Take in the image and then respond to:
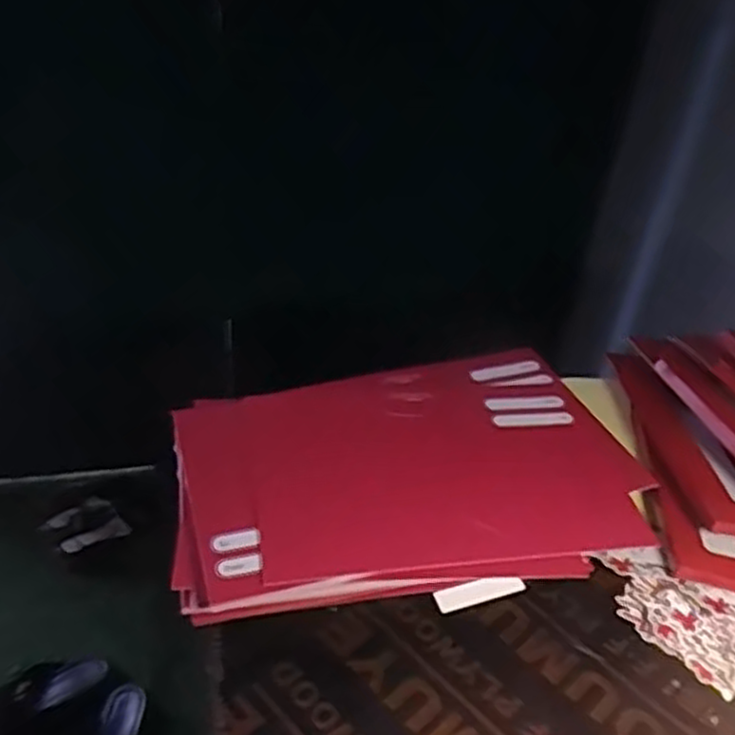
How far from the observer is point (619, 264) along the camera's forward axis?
149.5cm

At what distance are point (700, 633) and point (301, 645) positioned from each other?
0.798ft

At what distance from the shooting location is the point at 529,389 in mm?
605

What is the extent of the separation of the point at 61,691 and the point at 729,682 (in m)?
1.024

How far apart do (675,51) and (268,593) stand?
121.8cm

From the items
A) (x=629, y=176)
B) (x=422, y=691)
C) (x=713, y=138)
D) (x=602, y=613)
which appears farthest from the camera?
(x=629, y=176)

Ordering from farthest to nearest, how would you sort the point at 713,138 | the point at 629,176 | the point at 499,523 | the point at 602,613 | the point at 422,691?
the point at 629,176 > the point at 713,138 > the point at 499,523 > the point at 602,613 > the point at 422,691

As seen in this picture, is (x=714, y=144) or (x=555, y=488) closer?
(x=555, y=488)

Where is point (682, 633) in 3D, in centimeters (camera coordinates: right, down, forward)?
(19.4, 16.4, 45.5)

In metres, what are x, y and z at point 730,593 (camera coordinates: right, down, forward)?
(0.229, 0.142, 0.467)

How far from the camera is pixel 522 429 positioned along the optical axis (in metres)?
0.573

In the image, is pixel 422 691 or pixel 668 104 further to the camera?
pixel 668 104

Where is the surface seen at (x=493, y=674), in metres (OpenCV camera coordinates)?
(0.073, 0.179, 0.430)

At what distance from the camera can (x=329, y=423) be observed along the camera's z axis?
54.7 centimetres

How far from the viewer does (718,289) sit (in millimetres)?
1262

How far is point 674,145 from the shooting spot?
4.280 feet

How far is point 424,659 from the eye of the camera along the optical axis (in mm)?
430

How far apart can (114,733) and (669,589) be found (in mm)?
988

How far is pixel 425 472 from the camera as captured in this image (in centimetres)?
54.7

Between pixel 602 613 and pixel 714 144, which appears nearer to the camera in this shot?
pixel 602 613

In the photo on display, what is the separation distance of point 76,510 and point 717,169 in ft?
4.309

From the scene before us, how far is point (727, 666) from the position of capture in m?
0.437

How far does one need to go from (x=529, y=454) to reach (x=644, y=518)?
0.302 ft
